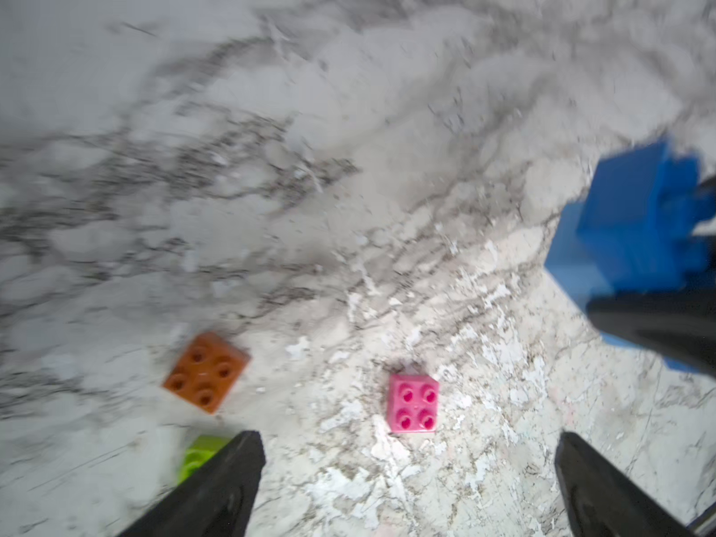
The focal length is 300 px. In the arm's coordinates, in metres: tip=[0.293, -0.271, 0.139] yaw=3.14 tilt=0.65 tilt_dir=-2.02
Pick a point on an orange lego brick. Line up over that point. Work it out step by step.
Orange lego brick: at (209, 366)
Spot straight below the gripper: (349, 369)
Error right in the picture ~ -0.082 m
Error up in the picture ~ 0.010 m
Picture right, in the arm's axes = (cos(yaw), sin(yaw)) = (cos(3.14), sin(3.14)) = (-1.000, 0.002)
Picture up, in the arm's axes = (-sin(yaw), cos(yaw)) = (-0.002, -1.000)
Move = error right * picture right + error up * picture up = -0.082 * (-1.000, 0.002) + 0.010 * (-0.002, -1.000) = (0.082, -0.010) m
Goal = tip + move = (0.293, -0.271) + (0.082, -0.010) = (0.375, -0.281) m
Distance to move = sqrt(0.082**2 + (-0.010)**2) = 0.083 m
Lined up before moving (within 0.02 m)? 0.083 >= 0.02, so no
